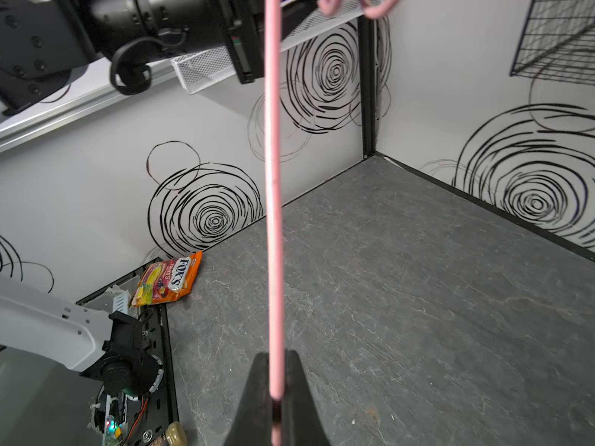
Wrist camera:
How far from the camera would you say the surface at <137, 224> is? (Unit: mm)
603 mm
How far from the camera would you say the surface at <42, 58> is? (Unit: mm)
164 mm
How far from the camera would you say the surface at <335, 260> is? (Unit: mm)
553 mm
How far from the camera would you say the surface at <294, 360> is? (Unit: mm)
86 mm
